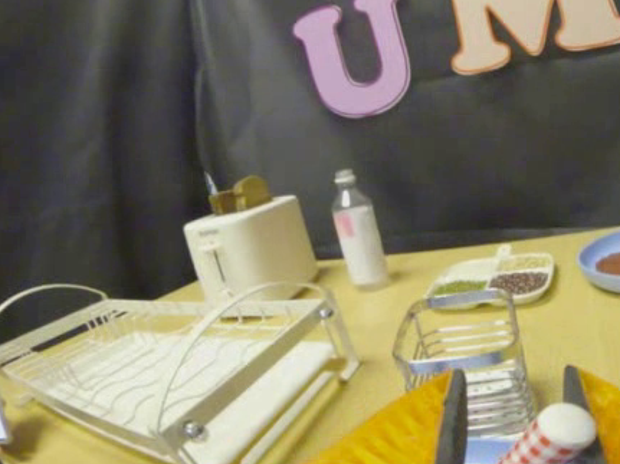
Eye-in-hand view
### is the point at 207,175 further away than 300 centimetres from cam
a) Yes b) No
b) No

### Can you tell how far the point at 491,174 is from the camera?
a) 139.0 centimetres b) 87.3 centimetres c) 221.3 centimetres
b) 87.3 centimetres

### Which of the point at 550,311 and the point at 238,361 is at the front, depth-wise?
a) the point at 238,361 b) the point at 550,311
b) the point at 550,311

### For the point at 242,26 and the point at 443,418, whose distance to the camera is larger?
a) the point at 242,26 b) the point at 443,418
a) the point at 242,26

### Length of the straight line joining the point at 491,174 and the point at 550,311?
a) 238.9 centimetres b) 50.9 centimetres c) 85.2 centimetres d) 142.7 centimetres
b) 50.9 centimetres

